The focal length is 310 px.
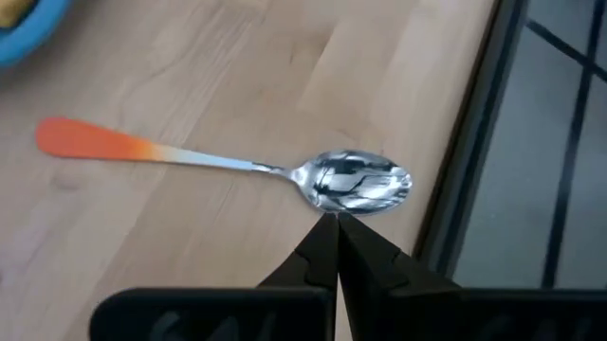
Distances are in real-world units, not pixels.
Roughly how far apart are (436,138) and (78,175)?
0.22m

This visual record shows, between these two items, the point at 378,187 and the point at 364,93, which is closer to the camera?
the point at 378,187

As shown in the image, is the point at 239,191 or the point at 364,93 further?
the point at 364,93

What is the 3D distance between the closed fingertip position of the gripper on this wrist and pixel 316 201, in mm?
73

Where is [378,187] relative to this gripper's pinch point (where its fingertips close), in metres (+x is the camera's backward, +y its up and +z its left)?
(-0.066, 0.010, -0.032)

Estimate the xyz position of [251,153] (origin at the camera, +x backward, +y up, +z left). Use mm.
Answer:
(-185, 11, 32)

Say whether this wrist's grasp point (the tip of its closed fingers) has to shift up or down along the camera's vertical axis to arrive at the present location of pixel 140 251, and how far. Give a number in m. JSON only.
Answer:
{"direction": "down", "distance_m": 0.022}

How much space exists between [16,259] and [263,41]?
0.583 ft

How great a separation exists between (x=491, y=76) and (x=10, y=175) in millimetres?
304

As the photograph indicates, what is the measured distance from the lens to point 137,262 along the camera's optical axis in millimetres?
157

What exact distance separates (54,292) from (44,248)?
0.071 ft

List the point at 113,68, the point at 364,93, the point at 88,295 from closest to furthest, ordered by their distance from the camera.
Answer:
the point at 88,295 < the point at 113,68 < the point at 364,93

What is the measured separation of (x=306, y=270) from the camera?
0.213 ft

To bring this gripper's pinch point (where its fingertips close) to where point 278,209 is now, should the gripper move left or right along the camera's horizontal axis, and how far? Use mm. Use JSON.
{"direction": "left", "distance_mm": 26}

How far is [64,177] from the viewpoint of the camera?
15.6 centimetres

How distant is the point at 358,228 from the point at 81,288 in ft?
0.47

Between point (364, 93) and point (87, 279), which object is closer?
point (87, 279)

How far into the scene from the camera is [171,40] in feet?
0.61

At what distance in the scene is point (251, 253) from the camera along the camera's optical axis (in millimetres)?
172

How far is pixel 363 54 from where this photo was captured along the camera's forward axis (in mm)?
221

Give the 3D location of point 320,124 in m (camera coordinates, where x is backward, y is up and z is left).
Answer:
(-0.200, 0.031, -0.010)

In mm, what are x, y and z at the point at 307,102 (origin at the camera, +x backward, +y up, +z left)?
(-201, 46, -2)

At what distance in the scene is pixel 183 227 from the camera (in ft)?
0.55

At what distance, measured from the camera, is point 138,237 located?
0.16m

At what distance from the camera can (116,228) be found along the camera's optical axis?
158mm

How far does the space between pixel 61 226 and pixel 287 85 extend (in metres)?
0.15

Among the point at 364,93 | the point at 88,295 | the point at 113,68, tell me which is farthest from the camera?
the point at 364,93
